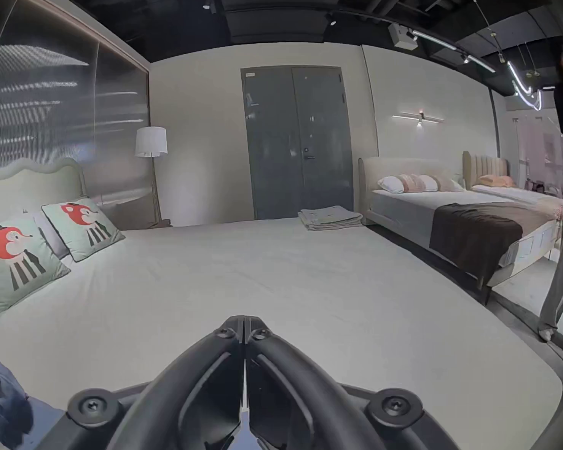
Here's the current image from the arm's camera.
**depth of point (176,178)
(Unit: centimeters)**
271.6

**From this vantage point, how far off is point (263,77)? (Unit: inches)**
100.0

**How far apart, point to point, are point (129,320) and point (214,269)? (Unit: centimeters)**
33.5

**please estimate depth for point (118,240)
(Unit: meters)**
1.063

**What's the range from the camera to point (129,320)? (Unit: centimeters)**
40.1

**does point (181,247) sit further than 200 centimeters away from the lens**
no

